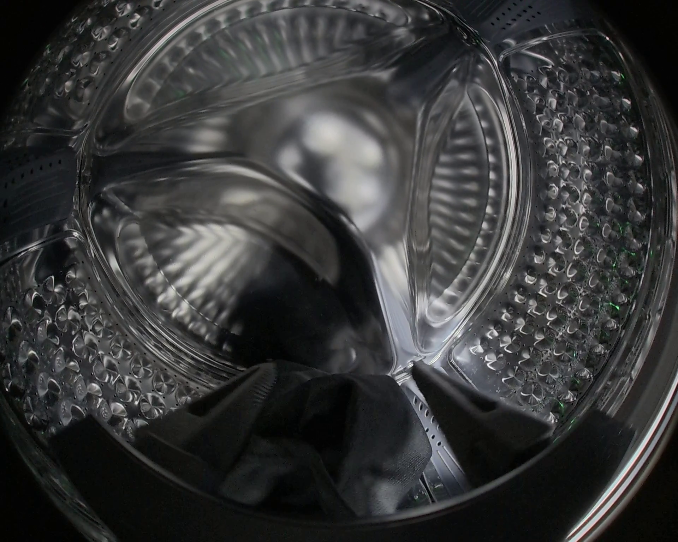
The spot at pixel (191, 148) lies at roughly 4 inches from the camera.
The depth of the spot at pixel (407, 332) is 7 inches.
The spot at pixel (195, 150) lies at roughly 4 inches from the camera.
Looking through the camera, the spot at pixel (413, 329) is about 7 inches away.
